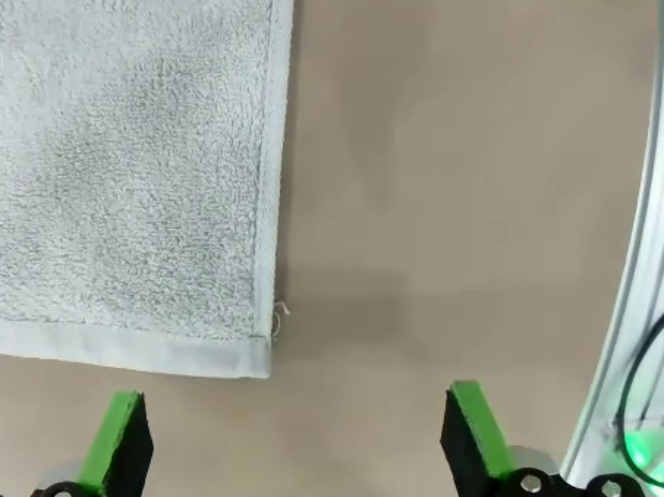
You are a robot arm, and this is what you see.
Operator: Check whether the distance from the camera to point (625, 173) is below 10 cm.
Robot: No
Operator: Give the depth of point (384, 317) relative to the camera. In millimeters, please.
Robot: 191 mm
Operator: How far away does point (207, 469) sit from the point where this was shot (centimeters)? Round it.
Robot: 21 cm
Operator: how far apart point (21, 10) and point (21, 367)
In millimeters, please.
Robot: 141 mm
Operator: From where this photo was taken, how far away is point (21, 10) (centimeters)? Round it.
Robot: 15 cm
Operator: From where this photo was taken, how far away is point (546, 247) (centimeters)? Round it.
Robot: 19 cm
